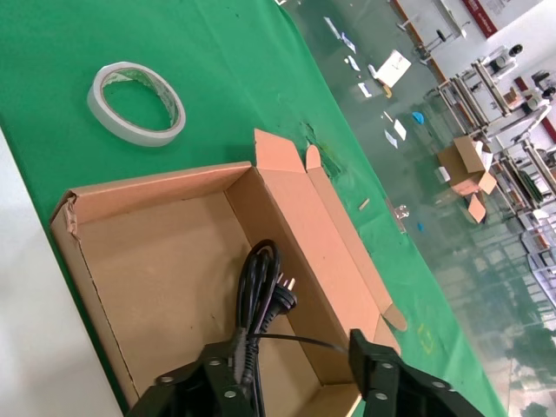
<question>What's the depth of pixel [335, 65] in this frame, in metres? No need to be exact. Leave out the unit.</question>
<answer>3.19</answer>
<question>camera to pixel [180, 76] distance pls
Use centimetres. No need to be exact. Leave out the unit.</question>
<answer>41</answer>
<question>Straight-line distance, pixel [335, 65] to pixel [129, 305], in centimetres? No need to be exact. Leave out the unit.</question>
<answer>333</answer>
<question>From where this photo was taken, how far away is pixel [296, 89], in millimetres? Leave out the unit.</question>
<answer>612</answer>
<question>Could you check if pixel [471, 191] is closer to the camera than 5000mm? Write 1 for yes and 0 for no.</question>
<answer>1</answer>
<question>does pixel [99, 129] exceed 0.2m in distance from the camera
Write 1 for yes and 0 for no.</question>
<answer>1</answer>
